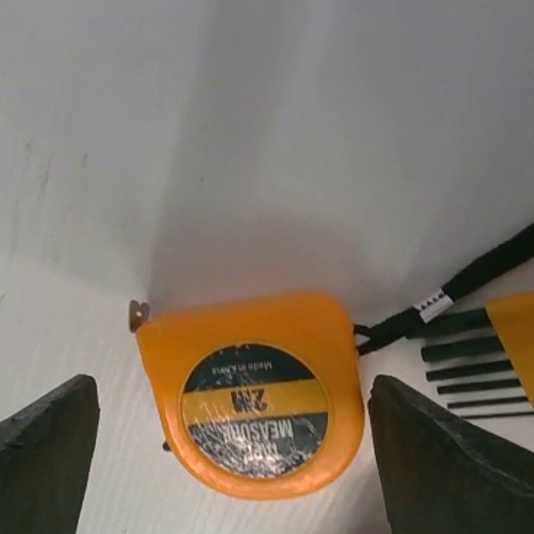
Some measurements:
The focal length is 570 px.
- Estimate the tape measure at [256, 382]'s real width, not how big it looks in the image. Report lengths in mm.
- 57 mm
